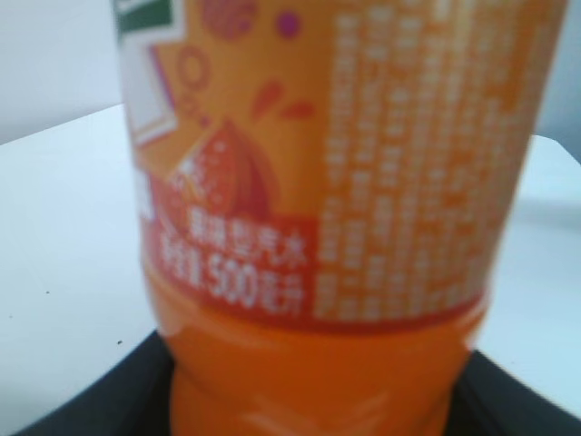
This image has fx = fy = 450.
Q: Find the depth of the spot at (27, 397). [millimeters]
A: 131 millimeters.
Q: How much depth separates the spot at (114, 300) from the spot at (77, 72) in millimeters?
A: 244 millimeters.
Q: what's the real distance the spot at (69, 292) to the spot at (114, 300)
[millimeters]
A: 20 millimeters.
Q: Where along the depth axis is the spot at (74, 274), counting from the camera in millimeters?
A: 192 millimeters.
Q: Quick check: how far is the spot at (27, 397) from the spot at (31, 59) in millimeters?
A: 366 millimeters.
Q: camera to the spot at (135, 329) distance pls
[millimeters]
A: 162 millimeters.
Q: So how far away from us is the spot at (69, 292) in this picture in millimeters?
A: 181 millimeters.
Q: Depth to the spot at (31, 59), please. [millimeters]
A: 405 millimeters.
